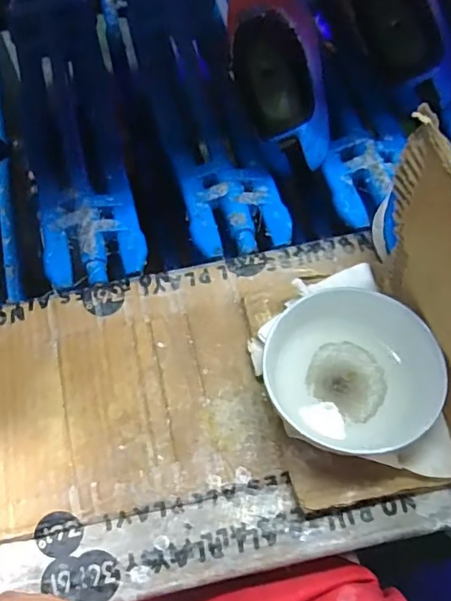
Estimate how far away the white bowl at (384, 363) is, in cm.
35.5
